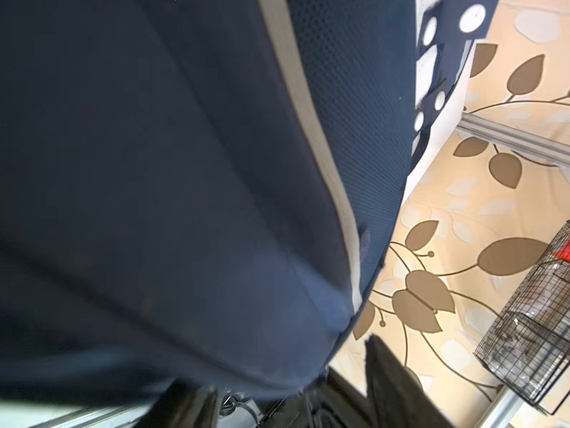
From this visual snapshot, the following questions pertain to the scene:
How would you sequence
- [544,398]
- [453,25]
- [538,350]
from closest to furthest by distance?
1. [453,25]
2. [538,350]
3. [544,398]

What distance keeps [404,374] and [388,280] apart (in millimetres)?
689

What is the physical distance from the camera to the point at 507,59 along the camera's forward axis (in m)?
0.464

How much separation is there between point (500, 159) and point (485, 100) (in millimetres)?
160

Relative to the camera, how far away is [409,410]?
2.31 inches

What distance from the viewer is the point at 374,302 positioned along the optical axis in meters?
0.693

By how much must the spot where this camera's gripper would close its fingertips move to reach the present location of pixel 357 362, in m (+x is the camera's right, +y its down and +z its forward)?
(0.206, 0.346, 0.579)

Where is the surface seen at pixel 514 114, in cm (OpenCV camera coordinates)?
(56.3, -22.9, 55.5)

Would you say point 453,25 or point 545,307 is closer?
point 453,25

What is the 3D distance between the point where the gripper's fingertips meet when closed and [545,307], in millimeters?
607

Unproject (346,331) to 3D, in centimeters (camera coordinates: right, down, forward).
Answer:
(3.7, 6.5, 14.0)

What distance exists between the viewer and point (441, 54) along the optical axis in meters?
0.175

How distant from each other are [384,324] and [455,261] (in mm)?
251

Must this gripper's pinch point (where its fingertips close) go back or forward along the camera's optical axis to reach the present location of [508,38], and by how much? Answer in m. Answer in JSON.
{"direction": "forward", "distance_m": 0.337}

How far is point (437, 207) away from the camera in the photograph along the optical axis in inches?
26.40

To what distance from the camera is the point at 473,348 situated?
1.827 ft

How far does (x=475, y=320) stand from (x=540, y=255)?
0.658 feet

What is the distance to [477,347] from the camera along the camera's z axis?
1.696 ft

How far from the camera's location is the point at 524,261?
0.546 m

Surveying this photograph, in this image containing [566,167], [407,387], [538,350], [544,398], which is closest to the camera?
[407,387]

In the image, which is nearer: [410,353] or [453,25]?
[453,25]

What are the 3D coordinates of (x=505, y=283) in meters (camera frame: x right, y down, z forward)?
(0.541, 0.158, 0.555)

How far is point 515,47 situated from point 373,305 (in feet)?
2.087

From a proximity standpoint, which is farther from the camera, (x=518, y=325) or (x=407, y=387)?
(x=518, y=325)

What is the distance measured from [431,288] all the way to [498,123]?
450 millimetres

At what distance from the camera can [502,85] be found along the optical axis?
1.687 feet

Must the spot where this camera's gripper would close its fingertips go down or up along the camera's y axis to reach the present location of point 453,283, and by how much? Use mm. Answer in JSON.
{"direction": "down", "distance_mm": 120}
